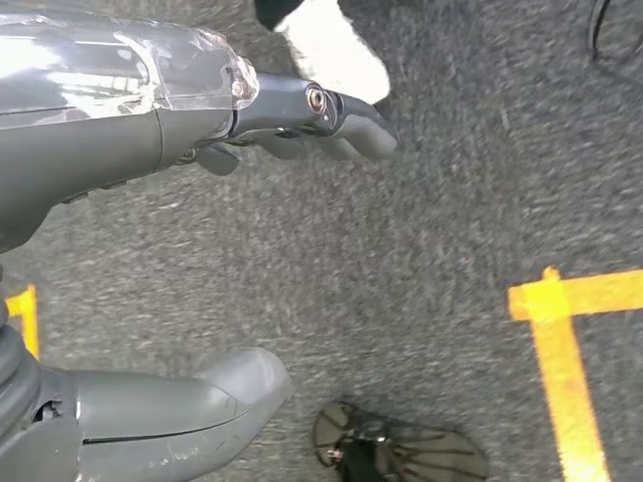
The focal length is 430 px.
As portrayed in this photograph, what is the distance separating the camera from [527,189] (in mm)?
527

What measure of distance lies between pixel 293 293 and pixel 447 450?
27.1 centimetres

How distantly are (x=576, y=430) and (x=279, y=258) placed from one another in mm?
407

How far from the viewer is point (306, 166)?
24.79 inches

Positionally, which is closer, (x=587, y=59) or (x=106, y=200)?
(x=587, y=59)

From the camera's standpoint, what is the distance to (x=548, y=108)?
53.0cm

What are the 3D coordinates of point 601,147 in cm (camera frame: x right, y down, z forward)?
(31.7, -10.7, 50.7)

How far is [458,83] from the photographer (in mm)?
569

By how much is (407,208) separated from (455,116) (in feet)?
0.432

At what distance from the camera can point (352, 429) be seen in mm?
541

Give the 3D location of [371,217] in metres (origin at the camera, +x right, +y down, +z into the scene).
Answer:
(0.066, -0.032, 0.588)

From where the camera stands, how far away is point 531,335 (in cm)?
50.7

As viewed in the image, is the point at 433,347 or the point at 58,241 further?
the point at 58,241

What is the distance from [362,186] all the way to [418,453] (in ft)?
1.114

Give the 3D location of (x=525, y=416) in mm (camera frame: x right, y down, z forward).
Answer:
(229, 197, 499)

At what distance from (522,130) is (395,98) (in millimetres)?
166

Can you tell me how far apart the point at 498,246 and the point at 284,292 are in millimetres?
286

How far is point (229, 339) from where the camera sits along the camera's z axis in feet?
2.103

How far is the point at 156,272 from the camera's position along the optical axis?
702 millimetres

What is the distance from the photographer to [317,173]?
0.623 m

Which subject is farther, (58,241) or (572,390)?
(58,241)
